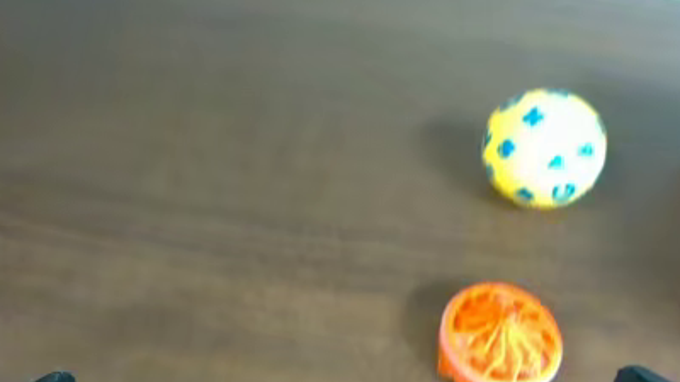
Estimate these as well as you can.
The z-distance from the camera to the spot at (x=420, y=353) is 255 millimetres.
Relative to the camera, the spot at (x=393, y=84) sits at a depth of 414 millimetres.
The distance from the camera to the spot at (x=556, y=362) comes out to 229 millimetres.
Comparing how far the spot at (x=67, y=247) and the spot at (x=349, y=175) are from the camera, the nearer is the spot at (x=67, y=247).
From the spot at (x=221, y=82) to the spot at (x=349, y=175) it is 132 millimetres.
